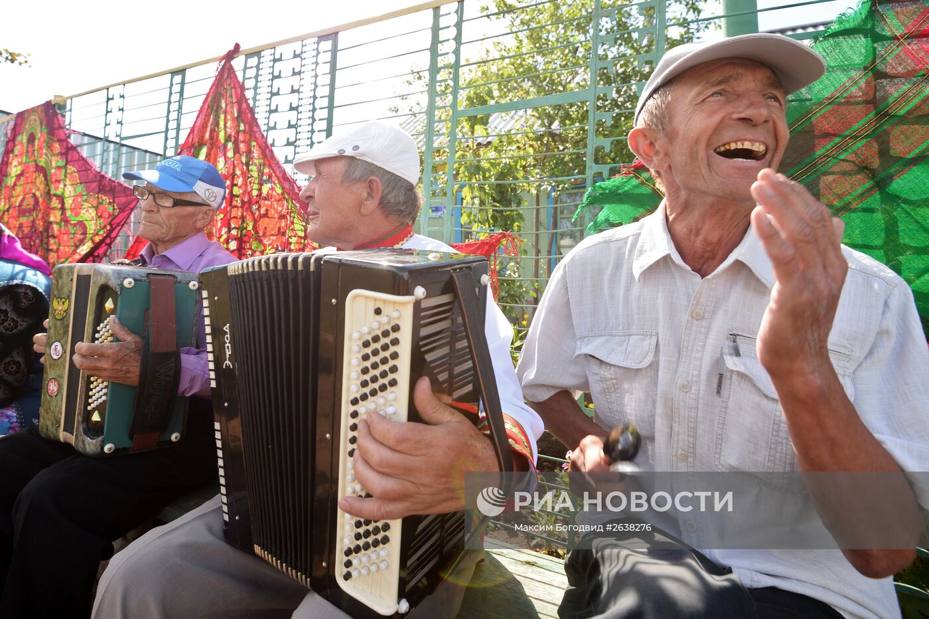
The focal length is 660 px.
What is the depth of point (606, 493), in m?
0.821
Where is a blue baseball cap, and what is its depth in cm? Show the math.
Location: (185, 178)
Edges: (123, 172), (225, 186)
Size in pixels = √((225 - 123)² + (186 - 172)²) = 103 px
Physical size ≈ 24.8 cm
Distance = focal length · physical size / size in pixels = 660 · 24.8 / 103 = 158.9 cm
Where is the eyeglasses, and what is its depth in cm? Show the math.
Location: (162, 198)
Edges: (132, 190), (208, 205)
Size in pixels = √((208 - 132)² + (205 - 190)²) = 77 px
Physical size ≈ 18.2 cm
Distance = focal length · physical size / size in pixels = 660 · 18.2 / 77 = 156.0 cm
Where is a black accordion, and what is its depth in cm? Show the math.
Location: (320, 398)
Edges: (332, 602), (346, 253)
Size in pixels = √((346 - 332)² + (602 - 253)²) = 349 px
Physical size ≈ 40.2 cm
Distance = focal length · physical size / size in pixels = 660 · 40.2 / 349 = 76.0 cm
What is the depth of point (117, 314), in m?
1.127
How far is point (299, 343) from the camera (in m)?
0.779
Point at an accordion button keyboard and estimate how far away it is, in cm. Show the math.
Location: (366, 399)
Edges: (369, 605), (377, 293)
Size in pixels = √((377 - 369)² + (605 - 293)²) = 312 px
Physical size ≈ 33.8 cm
Distance = focal length · physical size / size in pixels = 660 · 33.8 / 312 = 71.5 cm
